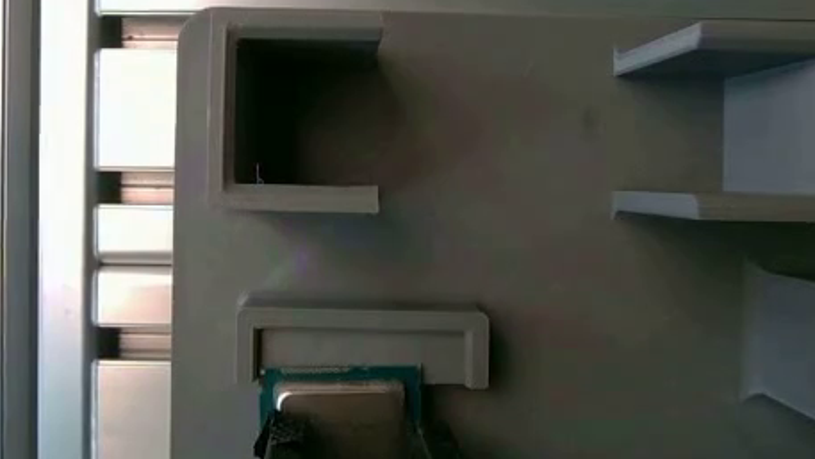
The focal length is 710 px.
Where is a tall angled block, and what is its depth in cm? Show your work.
Pixel: (790, 77)
Endpoints: (740, 22), (740, 220)
Span in pixels = 220 - 22 = 198 px
Physical span ~ 3.8 cm
Depth = focal length * physical span / span in pixels = 710 * 3.8 / 198 = 13.6 cm
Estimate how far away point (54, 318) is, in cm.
18.1
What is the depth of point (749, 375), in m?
0.172
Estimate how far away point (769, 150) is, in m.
0.155
